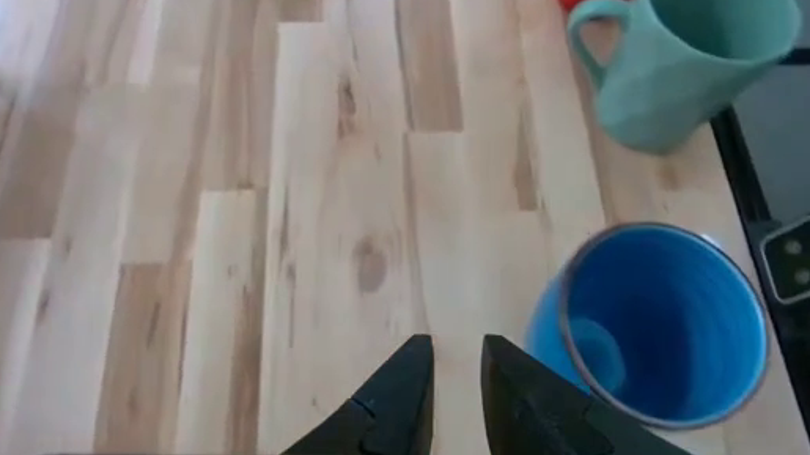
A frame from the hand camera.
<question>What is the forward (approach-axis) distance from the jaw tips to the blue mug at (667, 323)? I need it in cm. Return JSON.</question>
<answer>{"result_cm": 14.1}</answer>
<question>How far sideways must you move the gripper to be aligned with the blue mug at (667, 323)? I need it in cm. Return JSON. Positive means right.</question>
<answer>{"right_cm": 11.9}</answer>
